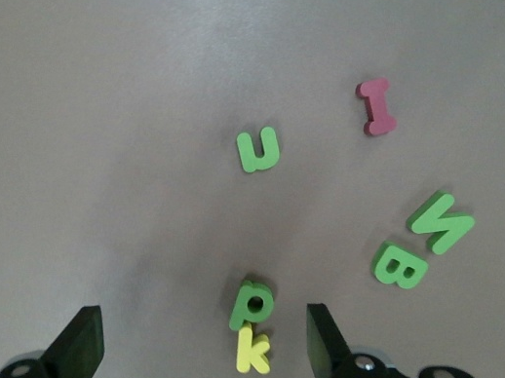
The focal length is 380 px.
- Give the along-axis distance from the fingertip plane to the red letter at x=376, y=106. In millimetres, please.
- The forward distance from the fingertips along the approach axis to the red letter at x=376, y=106 is 65 mm.
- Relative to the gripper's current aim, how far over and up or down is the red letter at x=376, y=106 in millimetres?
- The alignment correction needed for the red letter at x=376, y=106 in the gripper's frame is 97 mm right and 93 mm up.
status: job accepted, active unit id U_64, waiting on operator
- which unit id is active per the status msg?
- U_64
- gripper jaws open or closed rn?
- open
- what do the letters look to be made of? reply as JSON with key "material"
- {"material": "foam or plastic"}
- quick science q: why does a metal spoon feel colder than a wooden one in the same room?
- Metal conducts heat away from your hand faster than wood does.
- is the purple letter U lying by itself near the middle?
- there's a U, but it's green
